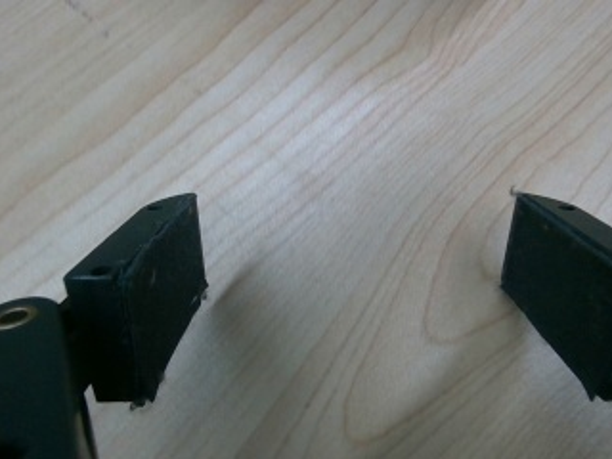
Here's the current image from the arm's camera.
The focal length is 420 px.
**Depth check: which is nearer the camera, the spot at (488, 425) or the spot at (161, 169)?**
the spot at (488, 425)

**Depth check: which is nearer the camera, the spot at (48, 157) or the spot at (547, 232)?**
the spot at (547, 232)

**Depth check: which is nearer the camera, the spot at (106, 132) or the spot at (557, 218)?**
the spot at (557, 218)

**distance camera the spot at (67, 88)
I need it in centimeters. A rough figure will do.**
approx. 14 centimeters

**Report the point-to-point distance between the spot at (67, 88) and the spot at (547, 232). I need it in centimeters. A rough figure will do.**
approx. 15 centimeters

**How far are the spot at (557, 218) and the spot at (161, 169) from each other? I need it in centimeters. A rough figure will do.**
approx. 11 centimeters

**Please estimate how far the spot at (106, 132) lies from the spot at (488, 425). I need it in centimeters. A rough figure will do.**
approx. 14 centimeters

